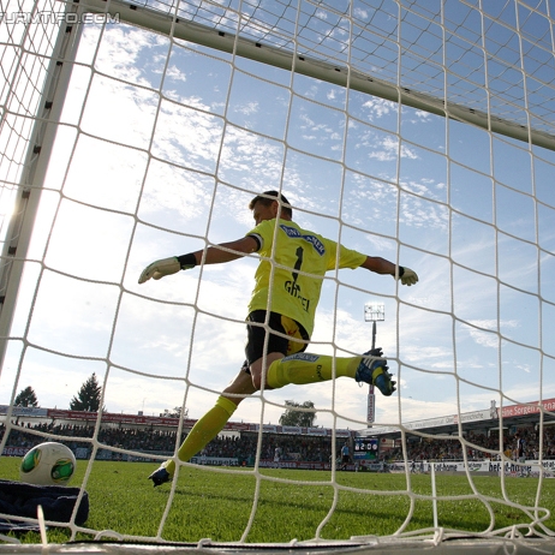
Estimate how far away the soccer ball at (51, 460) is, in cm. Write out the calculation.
Edge pixels: (19, 465), (76, 465)
Real size ≈ 29.7 cm
Size in the image = 76 − 19 = 57 px
Focal length ≈ 540 px
Distance from the camera = focal length × real size / size in the image = 540 × 29.7 / 57 = 281.4 cm
